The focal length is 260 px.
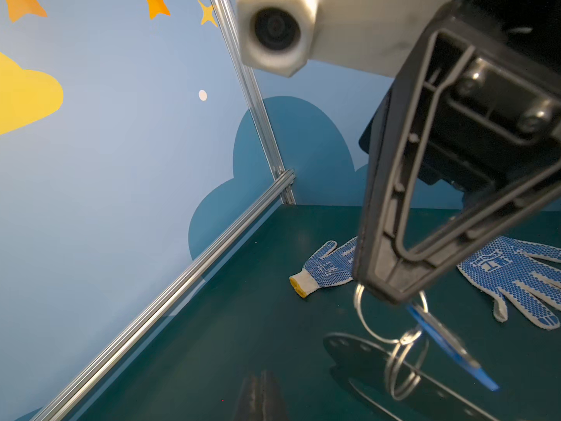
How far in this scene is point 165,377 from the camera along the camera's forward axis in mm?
484

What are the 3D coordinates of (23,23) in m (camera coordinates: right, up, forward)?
(-0.423, 0.286, 0.420)

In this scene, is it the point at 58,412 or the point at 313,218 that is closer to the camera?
the point at 58,412

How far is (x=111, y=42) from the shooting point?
1.708 ft

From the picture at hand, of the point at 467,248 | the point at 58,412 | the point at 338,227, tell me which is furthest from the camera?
the point at 338,227

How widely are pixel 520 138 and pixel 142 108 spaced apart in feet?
2.108

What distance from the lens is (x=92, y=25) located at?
496 millimetres

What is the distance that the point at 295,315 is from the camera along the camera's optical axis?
0.521m

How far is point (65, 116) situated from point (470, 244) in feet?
2.028

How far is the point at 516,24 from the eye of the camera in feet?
0.311

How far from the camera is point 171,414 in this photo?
41.8 cm

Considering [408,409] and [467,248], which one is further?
[408,409]

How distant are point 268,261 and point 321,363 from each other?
0.307 meters

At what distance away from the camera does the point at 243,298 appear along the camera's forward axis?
1.988ft

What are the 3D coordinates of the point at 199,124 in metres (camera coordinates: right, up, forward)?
(-0.216, 0.206, 0.689)

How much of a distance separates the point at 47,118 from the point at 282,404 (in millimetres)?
599

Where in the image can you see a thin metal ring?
(359,308)

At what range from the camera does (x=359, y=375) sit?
0.396 metres
